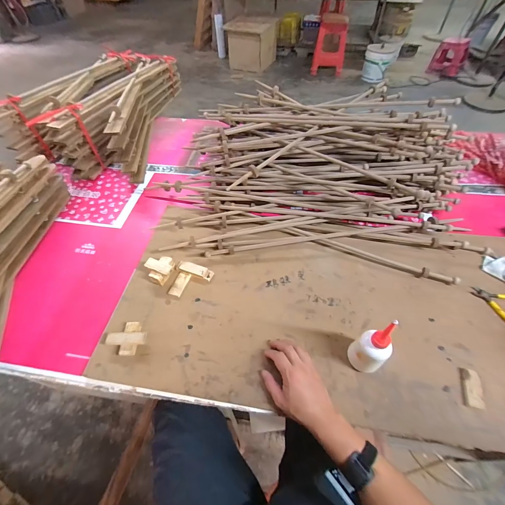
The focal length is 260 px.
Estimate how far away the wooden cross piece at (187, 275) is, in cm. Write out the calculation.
Opposite edges: (191, 262), (178, 297)
Actual size ≈ 9.6 cm
Size in pixels = sqrt((191 - 178)^2 + (297 - 262)^2) = 37 px
Depth = focal length * actual size / size in pixels = 260 * 9.6 / 37 = 67.5 cm
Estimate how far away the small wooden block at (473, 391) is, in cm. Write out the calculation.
Opposite edges: (468, 368), (474, 408)
Actual size ≈ 7.8 cm
Size in pixels = sqrt((474 - 468)^2 + (408 - 368)^2) = 40 px
Depth = focal length * actual size / size in pixels = 260 * 7.8 / 40 = 50.7 cm
